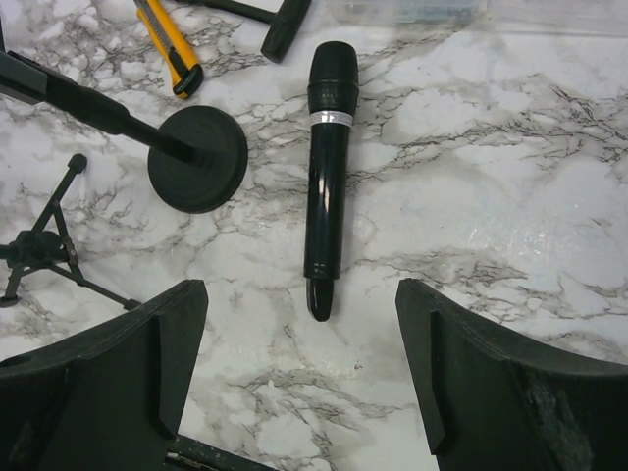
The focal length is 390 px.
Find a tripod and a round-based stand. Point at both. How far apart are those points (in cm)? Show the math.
Tripod: at (37, 249), depth ≈ 36.6 cm
Round-based stand: at (197, 186), depth ≈ 37.5 cm
Gap across the image ≈ 16.4 cm
Depth gap = 37.5 - 36.6 = 0.9 cm
Straight-line distance = √(gap across the image² + depth gap²) = √(16.4² + 0.9²) = 16.4 cm
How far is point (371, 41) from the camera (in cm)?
35.5
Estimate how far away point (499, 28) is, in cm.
32.3
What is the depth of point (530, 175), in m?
0.306
